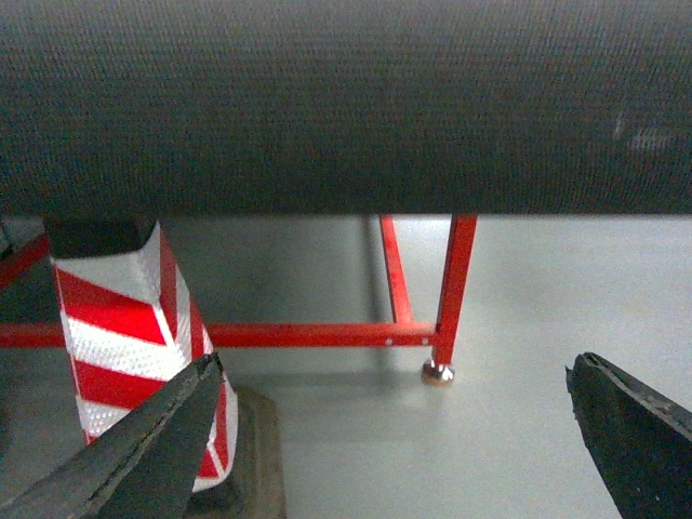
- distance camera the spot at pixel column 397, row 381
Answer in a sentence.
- It's 1009 mm away.
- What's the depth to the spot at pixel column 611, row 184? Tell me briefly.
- Close to 152 mm.
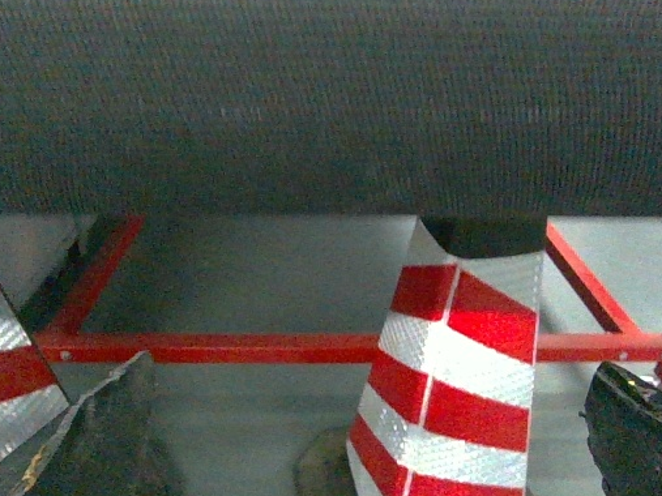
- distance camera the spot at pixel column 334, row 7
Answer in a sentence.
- It's 111 mm away.
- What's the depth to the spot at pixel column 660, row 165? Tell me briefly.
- Close to 129 mm.
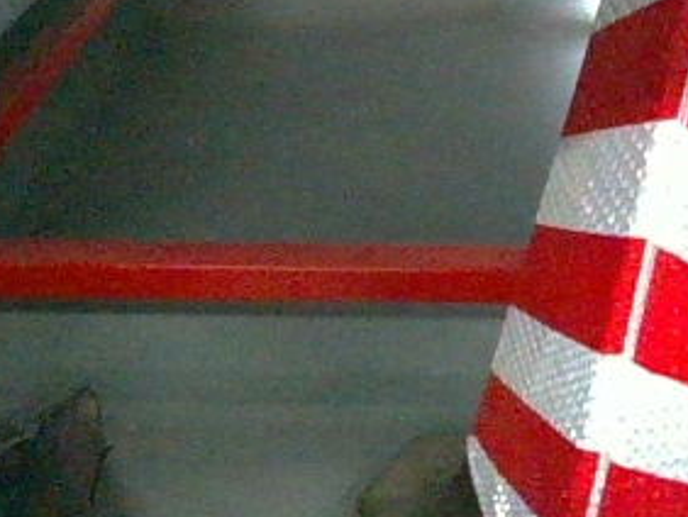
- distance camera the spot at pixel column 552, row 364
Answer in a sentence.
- It's 577 mm away.
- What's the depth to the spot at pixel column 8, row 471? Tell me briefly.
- Close to 88 mm.
